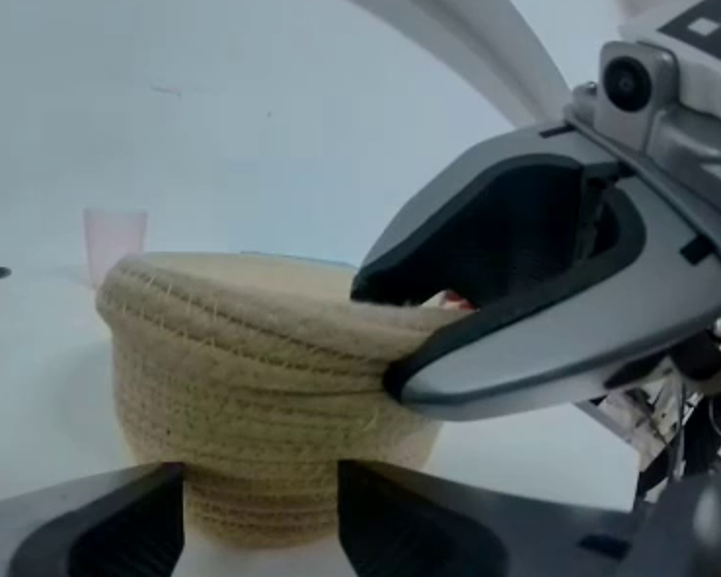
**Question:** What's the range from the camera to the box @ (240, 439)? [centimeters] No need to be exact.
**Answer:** 7 centimeters

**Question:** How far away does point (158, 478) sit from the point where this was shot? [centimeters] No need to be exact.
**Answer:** 6 centimeters

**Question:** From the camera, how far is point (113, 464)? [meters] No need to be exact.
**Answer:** 0.09 meters

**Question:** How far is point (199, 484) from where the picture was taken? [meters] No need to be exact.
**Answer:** 0.07 meters

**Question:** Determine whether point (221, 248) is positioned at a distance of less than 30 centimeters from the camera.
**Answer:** no

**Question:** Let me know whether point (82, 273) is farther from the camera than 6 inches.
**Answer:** yes

